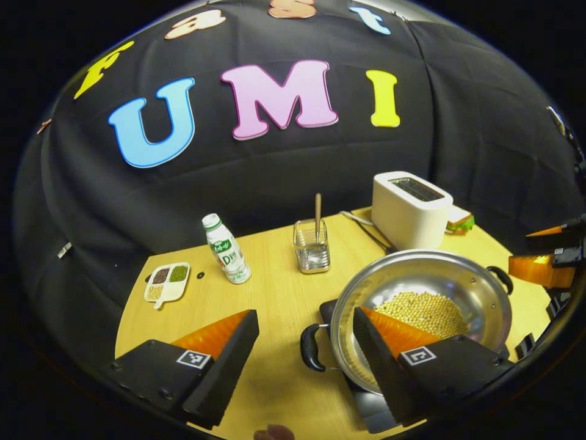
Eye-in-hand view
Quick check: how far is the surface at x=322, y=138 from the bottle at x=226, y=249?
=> approximately 0.511 meters
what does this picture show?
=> it's a fisheye view of a gripper over a wooden table with a steel pan of beans, a toaster, a bottle and a few other kitchen things, in front of a black cloth with letters on it.
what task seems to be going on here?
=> some kind of food prep or cooking, maybe with the beans
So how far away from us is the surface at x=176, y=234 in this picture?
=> approximately 0.648 meters
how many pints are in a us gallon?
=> there are 8 us pints in a us gallon.
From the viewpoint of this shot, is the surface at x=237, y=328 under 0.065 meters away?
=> no
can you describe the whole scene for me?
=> two black gripper fingers with orange inner parts reach over a light wooden table holding a big steel pan of yellowish beans, a white toaster, a white and green bottle, a clear glass container with a stick in it and a small divided dish. a black cloth hangs behind the table with colourful letters on it, including a big 'UMI'. there's also what looks like a sandwich next to the toaster.
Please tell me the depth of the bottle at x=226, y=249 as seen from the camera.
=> approximately 0.400 meters
